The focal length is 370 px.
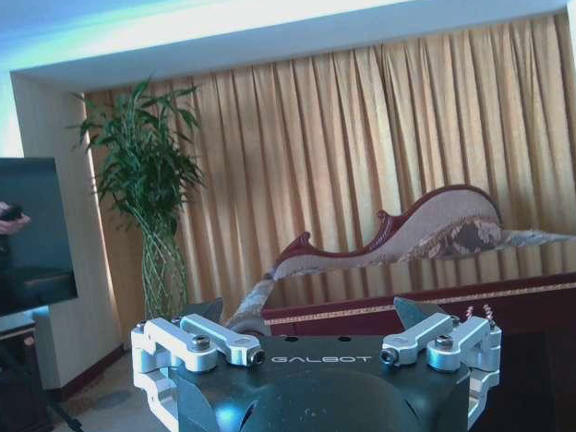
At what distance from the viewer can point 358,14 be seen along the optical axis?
7.697 feet

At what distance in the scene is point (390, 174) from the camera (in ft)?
9.976

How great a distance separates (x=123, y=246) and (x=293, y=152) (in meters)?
1.713

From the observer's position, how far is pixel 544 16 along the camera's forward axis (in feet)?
9.859

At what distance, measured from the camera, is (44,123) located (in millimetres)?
2718

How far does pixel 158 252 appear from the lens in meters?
2.505

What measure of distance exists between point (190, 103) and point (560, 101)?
10.232 ft

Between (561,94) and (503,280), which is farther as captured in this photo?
(561,94)

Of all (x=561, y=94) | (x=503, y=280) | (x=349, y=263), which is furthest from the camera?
(x=561, y=94)

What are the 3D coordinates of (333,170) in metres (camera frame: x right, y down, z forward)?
(0.392, -0.392, 3.128)

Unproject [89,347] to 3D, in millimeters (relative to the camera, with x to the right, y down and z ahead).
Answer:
(-1568, 1038, 2843)

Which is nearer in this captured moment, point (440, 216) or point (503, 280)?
point (503, 280)

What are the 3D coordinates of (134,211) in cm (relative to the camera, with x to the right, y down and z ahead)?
(-105.7, -2.8, 250.3)

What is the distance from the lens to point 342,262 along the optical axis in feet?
8.219

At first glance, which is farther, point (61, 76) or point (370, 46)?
point (370, 46)

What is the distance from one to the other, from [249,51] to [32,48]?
1.450 meters

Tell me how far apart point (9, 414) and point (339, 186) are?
2663 mm

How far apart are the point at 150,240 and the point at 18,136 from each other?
1131mm

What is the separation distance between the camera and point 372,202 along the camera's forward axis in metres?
3.102

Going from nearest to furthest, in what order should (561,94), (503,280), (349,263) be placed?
(503,280)
(349,263)
(561,94)

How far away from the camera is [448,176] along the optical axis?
10.152 ft

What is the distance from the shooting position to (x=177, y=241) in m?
3.216

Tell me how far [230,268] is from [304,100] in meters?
1.597
